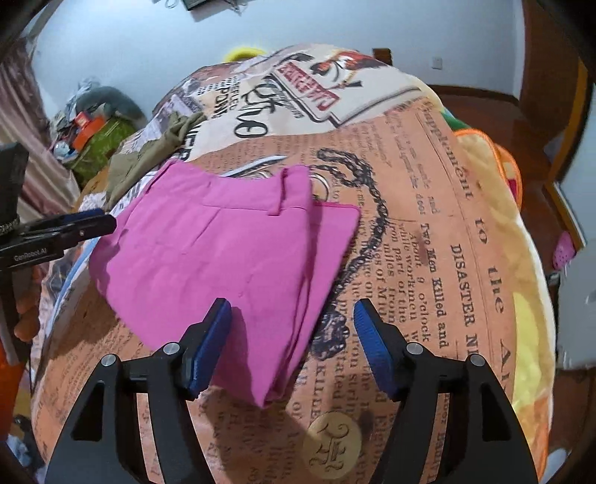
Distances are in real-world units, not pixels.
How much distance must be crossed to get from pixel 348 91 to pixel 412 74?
1.419 m

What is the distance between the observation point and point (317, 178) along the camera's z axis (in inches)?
8.60

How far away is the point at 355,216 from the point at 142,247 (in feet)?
0.604

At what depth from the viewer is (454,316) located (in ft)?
0.411

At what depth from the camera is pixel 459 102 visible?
104.8cm

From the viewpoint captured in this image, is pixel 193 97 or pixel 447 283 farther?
pixel 193 97

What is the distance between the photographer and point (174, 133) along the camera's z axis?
333 millimetres

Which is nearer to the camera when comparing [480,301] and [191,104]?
[480,301]

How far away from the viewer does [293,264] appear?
0.140 m

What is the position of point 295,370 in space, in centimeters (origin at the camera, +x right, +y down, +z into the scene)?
(0.2, 7.1, 11.9)

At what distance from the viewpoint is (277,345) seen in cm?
11.5

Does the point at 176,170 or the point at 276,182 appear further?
the point at 176,170

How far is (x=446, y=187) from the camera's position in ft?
0.566

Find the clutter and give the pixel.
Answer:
[89, 130]

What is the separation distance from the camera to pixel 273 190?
177 millimetres

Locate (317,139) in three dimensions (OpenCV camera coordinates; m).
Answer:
(0.033, -0.137, 0.269)

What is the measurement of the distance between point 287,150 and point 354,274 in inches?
7.37

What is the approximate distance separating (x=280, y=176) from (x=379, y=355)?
150 mm
